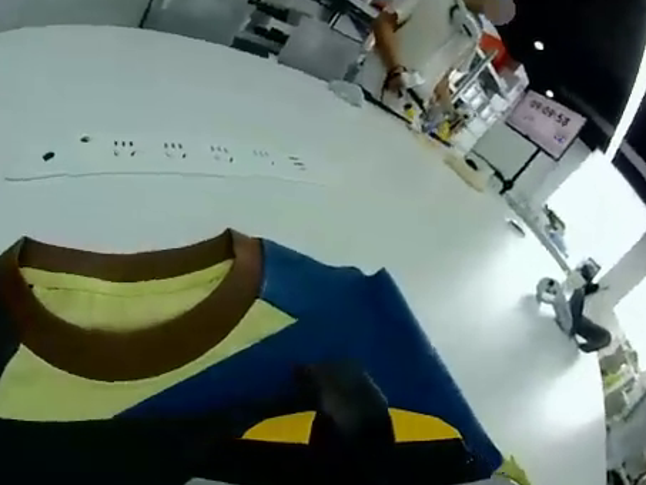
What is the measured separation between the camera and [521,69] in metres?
3.46

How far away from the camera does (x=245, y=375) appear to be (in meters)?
0.11

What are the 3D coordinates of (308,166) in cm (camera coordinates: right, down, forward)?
(-1.6, -8.0, 30.9)

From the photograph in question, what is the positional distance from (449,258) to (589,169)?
19.116 ft

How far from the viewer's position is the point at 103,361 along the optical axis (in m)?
0.08

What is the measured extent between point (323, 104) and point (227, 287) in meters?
0.53

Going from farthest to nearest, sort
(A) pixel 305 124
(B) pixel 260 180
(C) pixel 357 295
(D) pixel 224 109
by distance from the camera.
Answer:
1. (A) pixel 305 124
2. (D) pixel 224 109
3. (B) pixel 260 180
4. (C) pixel 357 295

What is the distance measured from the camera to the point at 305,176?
288 mm

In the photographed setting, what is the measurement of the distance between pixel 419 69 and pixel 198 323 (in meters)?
1.26

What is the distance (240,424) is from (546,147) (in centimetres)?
196.8

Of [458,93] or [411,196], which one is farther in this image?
[458,93]

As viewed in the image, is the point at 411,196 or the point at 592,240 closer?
the point at 411,196

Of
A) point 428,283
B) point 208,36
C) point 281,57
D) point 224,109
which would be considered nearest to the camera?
point 428,283

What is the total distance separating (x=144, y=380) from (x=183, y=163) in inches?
6.33

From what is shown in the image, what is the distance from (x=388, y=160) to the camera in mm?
510

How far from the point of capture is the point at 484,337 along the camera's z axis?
9.95 inches

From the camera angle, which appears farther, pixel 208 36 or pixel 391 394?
pixel 208 36

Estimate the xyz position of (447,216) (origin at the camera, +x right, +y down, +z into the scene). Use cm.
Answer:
(20.3, -4.7, 47.1)

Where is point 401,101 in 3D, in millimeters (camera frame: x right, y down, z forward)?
(296, -567, 1086)

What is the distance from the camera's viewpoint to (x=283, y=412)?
11.0 centimetres

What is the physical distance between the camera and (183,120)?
0.812ft

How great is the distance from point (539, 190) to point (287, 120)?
5.66m

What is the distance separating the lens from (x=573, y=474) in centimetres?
16.4
